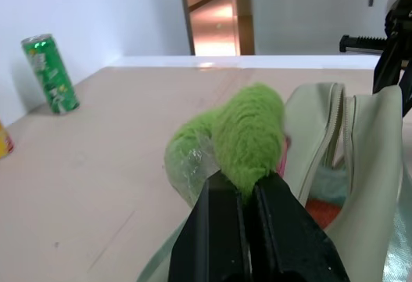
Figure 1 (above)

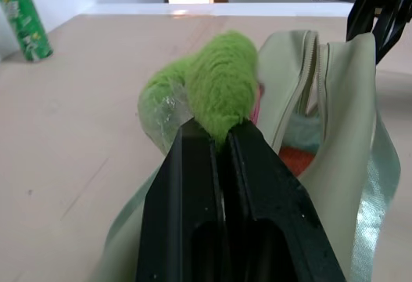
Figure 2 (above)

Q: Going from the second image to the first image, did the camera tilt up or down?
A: up
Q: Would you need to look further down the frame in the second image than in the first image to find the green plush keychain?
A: no
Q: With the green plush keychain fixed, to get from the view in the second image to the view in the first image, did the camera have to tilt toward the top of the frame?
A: yes
